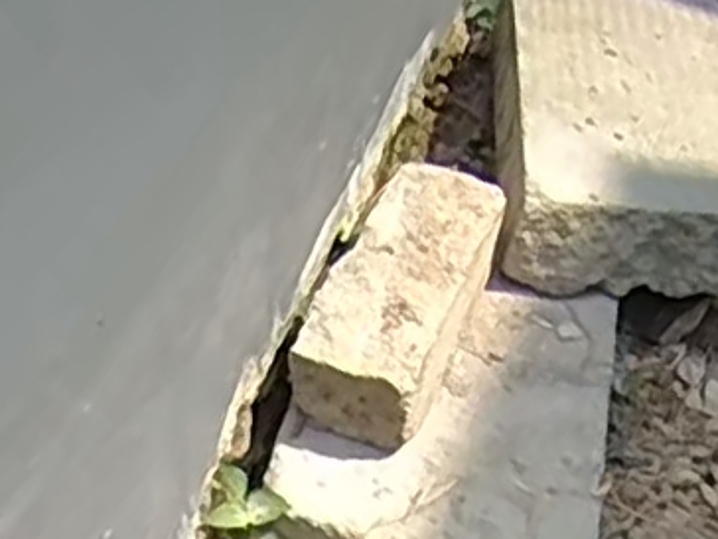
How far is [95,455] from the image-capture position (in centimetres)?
48.0

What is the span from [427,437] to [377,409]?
0.195 feet

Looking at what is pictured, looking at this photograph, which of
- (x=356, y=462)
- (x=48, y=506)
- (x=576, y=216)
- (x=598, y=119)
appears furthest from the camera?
(x=598, y=119)

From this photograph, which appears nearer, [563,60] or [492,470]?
[492,470]

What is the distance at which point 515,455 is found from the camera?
0.709m

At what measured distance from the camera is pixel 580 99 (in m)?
0.884

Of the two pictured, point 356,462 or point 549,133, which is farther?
point 549,133

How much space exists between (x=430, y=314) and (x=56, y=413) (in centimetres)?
28.8

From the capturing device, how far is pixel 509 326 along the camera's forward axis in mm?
788

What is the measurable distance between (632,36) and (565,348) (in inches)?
13.39

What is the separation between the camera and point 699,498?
78.5 centimetres

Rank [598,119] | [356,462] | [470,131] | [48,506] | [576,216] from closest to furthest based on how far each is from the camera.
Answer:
1. [48,506]
2. [356,462]
3. [576,216]
4. [598,119]
5. [470,131]

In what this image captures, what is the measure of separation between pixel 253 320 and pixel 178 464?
0.346 feet

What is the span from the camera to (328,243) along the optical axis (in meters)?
0.772

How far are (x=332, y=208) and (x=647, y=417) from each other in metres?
0.272

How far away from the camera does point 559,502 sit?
0.682 m

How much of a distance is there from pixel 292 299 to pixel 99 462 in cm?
25.9

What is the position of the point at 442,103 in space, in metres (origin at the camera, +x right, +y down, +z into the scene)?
(0.078, -0.154, 1.087)

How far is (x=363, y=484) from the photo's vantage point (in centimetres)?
68.0

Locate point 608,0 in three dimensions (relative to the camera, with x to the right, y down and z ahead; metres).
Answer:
(0.219, -0.235, 1.025)

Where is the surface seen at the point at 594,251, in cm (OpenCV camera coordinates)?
(16.2, -1.2, 79.7)

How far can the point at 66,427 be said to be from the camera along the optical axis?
449mm

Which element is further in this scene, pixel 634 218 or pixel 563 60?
pixel 563 60
